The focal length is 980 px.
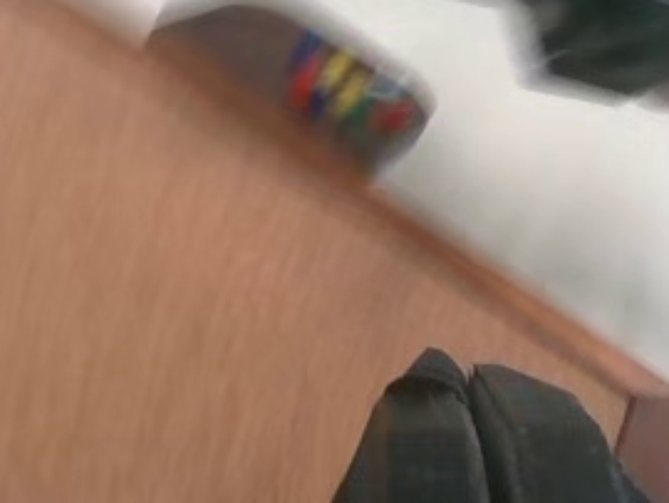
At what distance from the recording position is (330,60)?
1.111ft

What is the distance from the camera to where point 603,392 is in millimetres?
265

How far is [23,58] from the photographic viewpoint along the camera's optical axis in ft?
0.827

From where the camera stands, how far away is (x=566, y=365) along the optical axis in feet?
0.876

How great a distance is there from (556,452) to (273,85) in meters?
0.248

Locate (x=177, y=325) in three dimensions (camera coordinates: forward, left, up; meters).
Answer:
(0.202, 0.032, -0.016)

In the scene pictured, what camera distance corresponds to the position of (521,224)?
0.344 meters

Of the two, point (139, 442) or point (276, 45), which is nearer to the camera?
point (139, 442)

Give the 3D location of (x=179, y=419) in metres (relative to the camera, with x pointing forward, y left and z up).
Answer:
(0.183, 0.029, -0.032)

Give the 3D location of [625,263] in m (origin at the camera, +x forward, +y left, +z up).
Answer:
(0.369, -0.112, -0.005)

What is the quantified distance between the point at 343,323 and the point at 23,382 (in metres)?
0.082

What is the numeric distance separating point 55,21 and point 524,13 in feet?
0.423

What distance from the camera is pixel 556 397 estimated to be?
3.27 inches

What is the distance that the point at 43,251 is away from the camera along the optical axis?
20.1 centimetres

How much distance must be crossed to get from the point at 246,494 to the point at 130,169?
94 mm

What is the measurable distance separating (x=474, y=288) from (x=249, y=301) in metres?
0.079

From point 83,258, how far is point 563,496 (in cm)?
15.4

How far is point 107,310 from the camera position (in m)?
0.197

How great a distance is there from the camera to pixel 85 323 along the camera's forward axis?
191 millimetres
